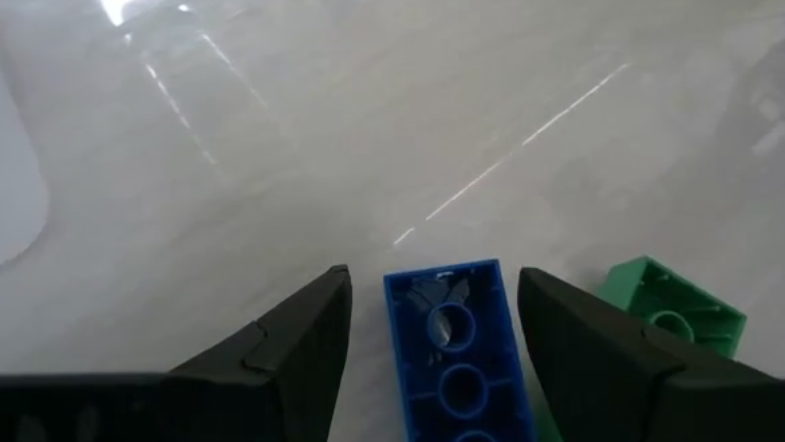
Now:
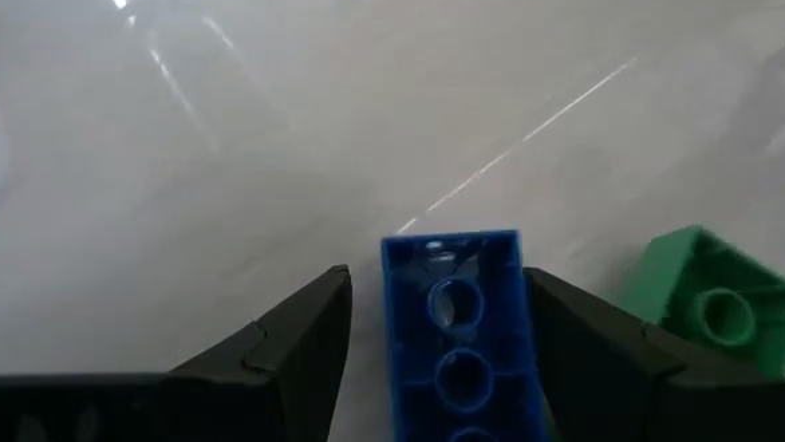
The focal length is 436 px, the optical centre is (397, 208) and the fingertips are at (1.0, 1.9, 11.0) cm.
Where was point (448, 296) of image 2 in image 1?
[444, 319]
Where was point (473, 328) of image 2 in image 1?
[468, 346]
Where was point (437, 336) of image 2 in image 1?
[437, 355]
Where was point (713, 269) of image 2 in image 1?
[659, 294]
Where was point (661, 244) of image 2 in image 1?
[619, 271]
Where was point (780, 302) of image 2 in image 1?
[718, 320]
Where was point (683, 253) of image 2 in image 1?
[636, 280]
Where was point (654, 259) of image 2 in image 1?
[613, 284]
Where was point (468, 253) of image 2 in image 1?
[456, 277]
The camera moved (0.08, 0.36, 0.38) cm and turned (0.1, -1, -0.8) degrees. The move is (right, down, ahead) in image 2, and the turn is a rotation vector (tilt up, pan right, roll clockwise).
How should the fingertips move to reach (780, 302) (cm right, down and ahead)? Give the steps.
In image 1: (718, 320)
Lens distortion: too large to triangulate
Estimated depth ≈ 9.7 cm
Right of the camera = (x − centre x) × depth / focal length = (780 − 397) × 9.7 / 436 = 8.5 cm
Down from the camera = (y − centre y) × depth / focal length = (302 − 208) × 9.7 / 436 = 2.1 cm
From the fingertips = (right, down, depth) − fingertips = (8.5, 2.1, 9.7) − (1.0, 1.9, 11.0) = (7.5, 0.2, -1.3) cm
Would the fingertips close on that exact spot? no
